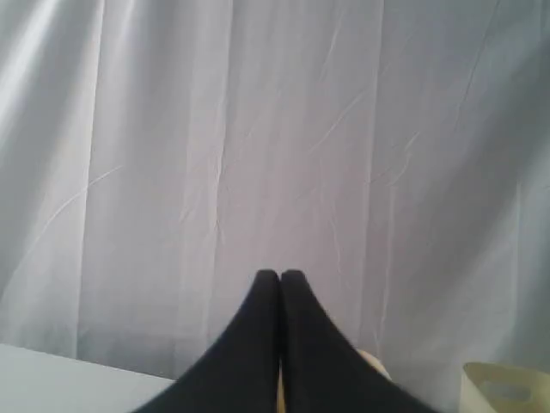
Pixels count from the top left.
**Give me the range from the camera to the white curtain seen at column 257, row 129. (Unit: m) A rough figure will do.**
0.77m

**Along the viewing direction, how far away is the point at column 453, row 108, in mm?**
729mm

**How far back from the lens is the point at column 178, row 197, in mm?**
793mm

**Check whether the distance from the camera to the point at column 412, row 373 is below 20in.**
No

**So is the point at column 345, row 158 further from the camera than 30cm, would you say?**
Yes

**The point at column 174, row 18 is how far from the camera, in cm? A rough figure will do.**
79cm

